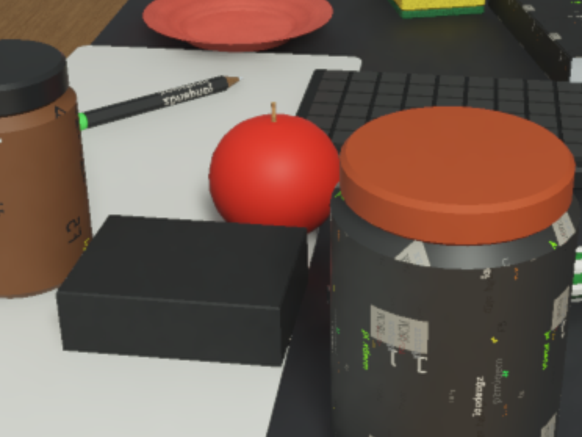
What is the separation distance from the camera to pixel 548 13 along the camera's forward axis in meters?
0.785

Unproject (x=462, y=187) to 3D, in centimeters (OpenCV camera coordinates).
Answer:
(5.5, -1.0, 35.2)

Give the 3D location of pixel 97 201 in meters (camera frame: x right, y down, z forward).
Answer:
(-0.104, -0.010, 0.610)

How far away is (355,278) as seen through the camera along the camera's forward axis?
0.371 meters

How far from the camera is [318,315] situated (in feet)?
1.675

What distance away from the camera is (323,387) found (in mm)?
465

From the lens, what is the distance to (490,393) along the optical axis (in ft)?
1.220

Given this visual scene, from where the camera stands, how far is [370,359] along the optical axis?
38.0 cm

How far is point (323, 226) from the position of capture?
1.908ft

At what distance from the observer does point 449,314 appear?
0.356 metres

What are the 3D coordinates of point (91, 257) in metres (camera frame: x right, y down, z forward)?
(-0.088, 0.017, 0.500)

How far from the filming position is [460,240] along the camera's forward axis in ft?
1.135
